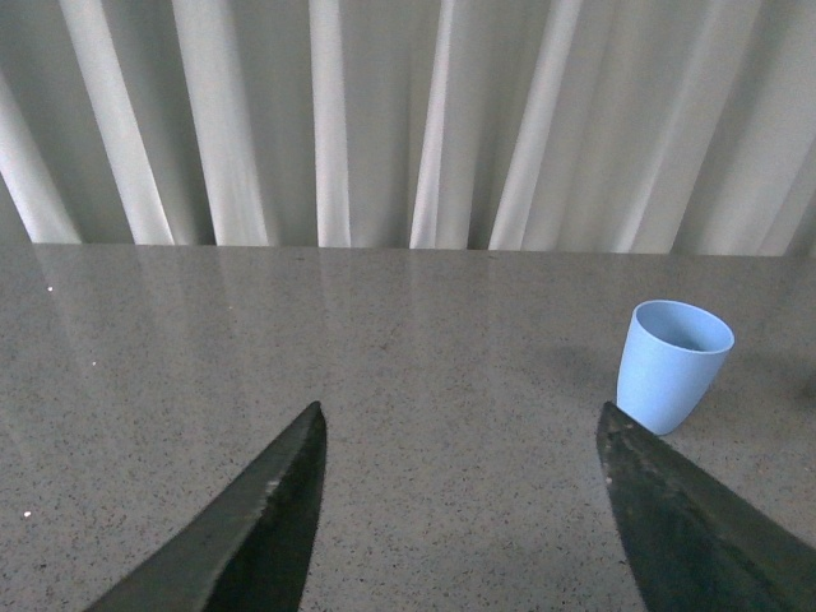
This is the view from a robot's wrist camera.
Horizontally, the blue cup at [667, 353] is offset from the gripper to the right.
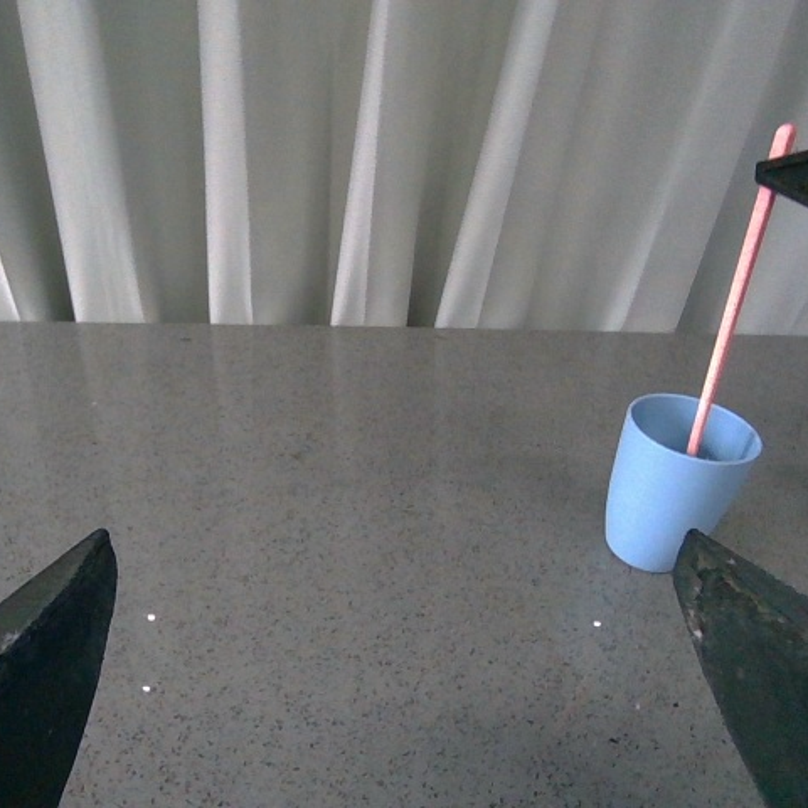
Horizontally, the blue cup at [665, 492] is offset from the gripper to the right.
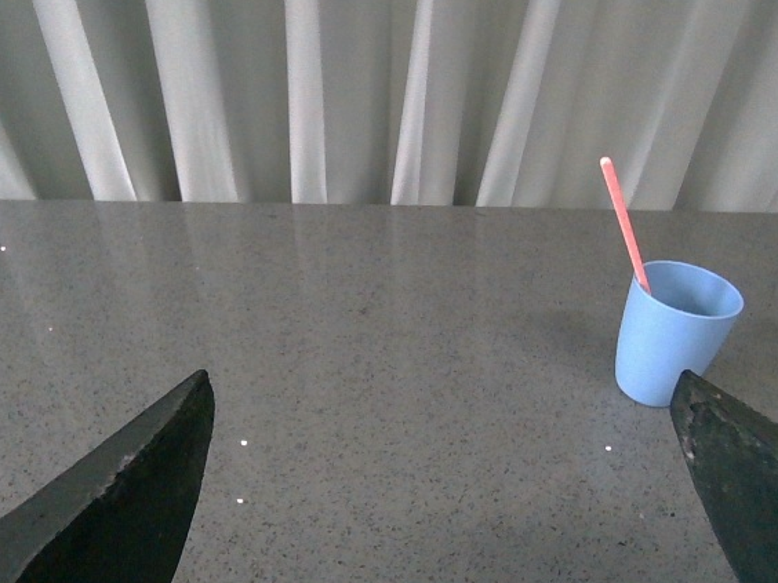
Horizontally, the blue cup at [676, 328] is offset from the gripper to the right.
